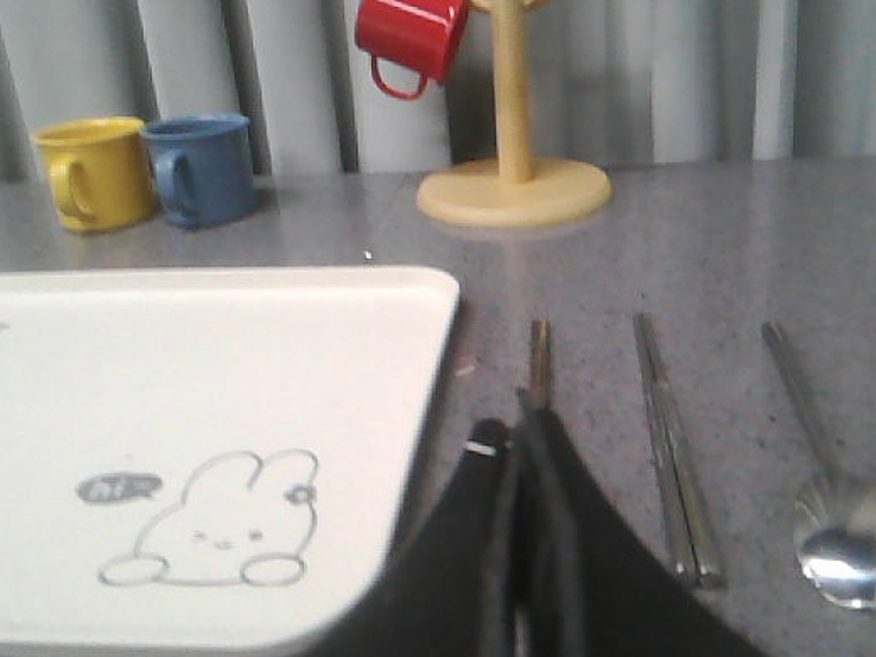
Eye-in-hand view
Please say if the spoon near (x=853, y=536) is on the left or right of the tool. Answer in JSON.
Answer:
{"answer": "right"}
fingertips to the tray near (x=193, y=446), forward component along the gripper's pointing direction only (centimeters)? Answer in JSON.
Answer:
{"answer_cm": 18.7}
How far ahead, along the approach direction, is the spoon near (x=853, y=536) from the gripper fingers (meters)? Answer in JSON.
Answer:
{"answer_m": 0.123}
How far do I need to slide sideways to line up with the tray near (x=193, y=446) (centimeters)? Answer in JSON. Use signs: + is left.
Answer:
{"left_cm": 12.9}
